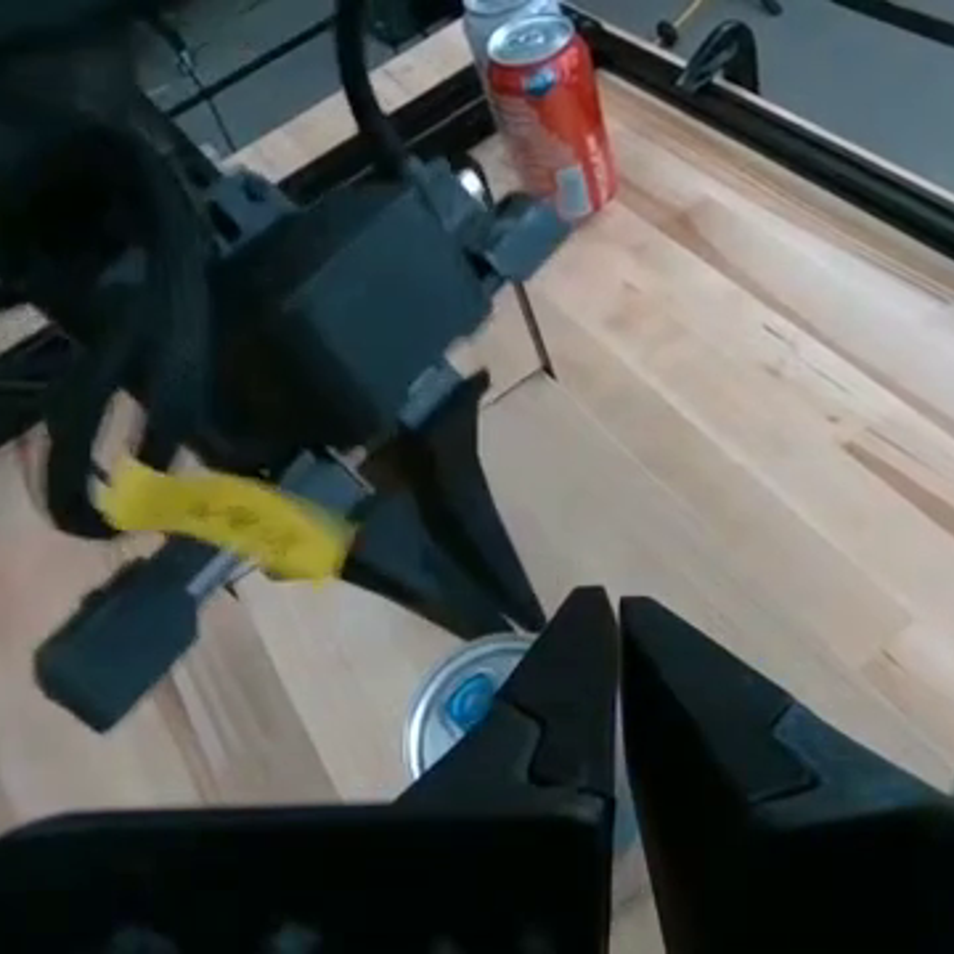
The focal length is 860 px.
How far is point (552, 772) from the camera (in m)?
0.06
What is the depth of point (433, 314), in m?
0.17
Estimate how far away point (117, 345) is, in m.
0.18
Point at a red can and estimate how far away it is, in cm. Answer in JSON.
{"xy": [544, 91], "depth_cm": 51.4}
